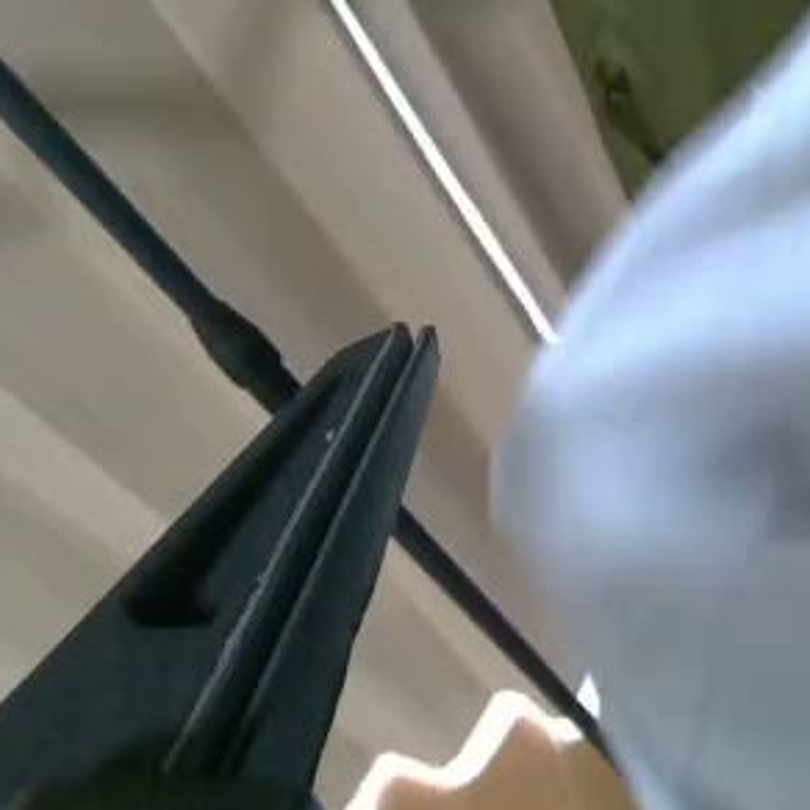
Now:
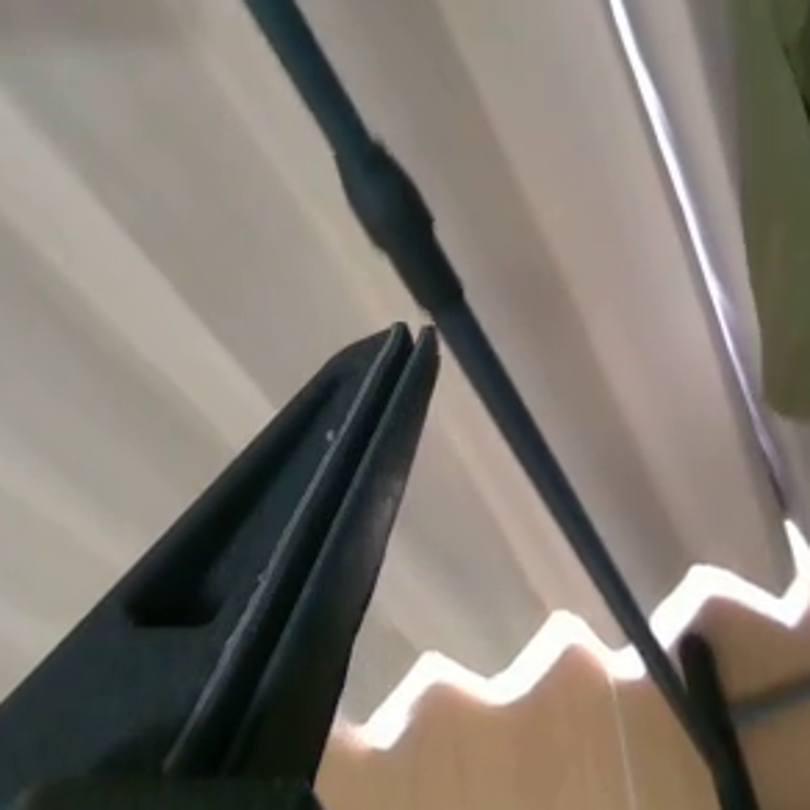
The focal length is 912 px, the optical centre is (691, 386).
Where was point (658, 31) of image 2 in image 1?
[462, 163]
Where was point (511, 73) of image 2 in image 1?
[348, 212]
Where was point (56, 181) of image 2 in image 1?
out of view
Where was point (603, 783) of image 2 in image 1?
out of view
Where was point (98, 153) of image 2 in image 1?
out of view
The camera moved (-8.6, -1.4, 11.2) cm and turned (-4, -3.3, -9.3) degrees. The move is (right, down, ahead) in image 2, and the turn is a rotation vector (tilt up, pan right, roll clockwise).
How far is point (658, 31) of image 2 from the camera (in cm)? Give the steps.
Same point in image 1: (462, 163)
Lens distortion: small
With the camera's turn undone = (462, 163) rotated by (4, 3.3, 9.3) degrees = (557, 67)
Parallax in x = 557 - 658 = -101 px
Pixels from centre = 557 - 691 = -134 px
Depth = (focal length · move right - pixels from centre · move ahead) / parallax = (912 · (-8.6) - (-134) · 11.2) / (-101) = (-7843.2 - (-1500.8)) / (-101) = -6342.4 / (-101) = 62.8 cm
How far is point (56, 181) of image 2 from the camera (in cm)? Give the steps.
Same point in image 1: out of view, so can't triangulate
Depth ≈ 60.2 cm
